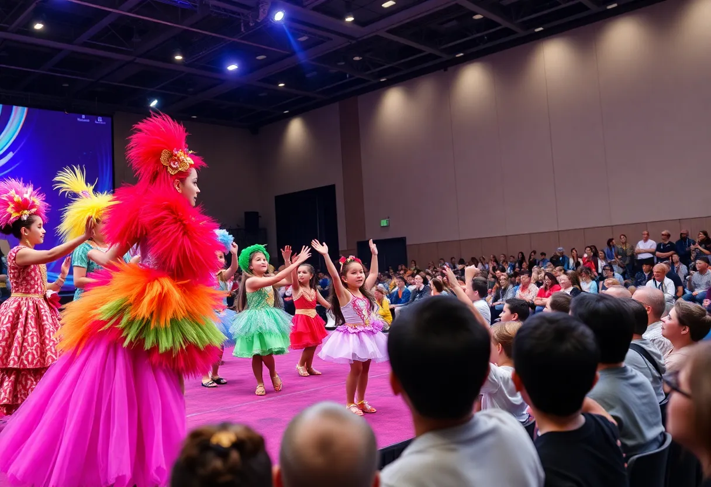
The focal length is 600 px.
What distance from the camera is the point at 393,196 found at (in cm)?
1823

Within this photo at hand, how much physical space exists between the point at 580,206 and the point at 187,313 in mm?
13392

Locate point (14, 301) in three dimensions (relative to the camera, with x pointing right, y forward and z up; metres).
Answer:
(-2.26, 3.97, -0.38)

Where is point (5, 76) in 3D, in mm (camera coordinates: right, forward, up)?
(-9340, 16047, 4456)

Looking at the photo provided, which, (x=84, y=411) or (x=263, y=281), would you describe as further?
(x=263, y=281)

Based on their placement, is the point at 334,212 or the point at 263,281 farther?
the point at 334,212

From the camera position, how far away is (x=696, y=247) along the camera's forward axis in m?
11.3

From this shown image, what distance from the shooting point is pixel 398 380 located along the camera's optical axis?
4.37ft

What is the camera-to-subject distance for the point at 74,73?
53.3 ft

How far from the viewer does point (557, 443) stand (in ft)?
4.76

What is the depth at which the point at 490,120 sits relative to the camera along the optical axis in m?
15.9

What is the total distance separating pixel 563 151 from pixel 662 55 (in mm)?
2927

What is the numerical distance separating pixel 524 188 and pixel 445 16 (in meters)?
4.71

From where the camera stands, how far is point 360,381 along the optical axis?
475 centimetres

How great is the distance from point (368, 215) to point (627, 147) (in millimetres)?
7904

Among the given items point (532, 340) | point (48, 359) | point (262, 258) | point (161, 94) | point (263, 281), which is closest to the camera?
point (532, 340)

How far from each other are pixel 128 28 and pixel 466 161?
9.13 metres

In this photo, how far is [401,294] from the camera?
41.9 ft

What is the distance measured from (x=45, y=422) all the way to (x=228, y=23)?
12961 mm

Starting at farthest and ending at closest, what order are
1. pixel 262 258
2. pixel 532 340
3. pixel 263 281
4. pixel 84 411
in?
1. pixel 262 258
2. pixel 263 281
3. pixel 84 411
4. pixel 532 340

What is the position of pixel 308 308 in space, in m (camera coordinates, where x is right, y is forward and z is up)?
(-0.54, 6.89, -0.75)

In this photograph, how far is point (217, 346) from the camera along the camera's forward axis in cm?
289
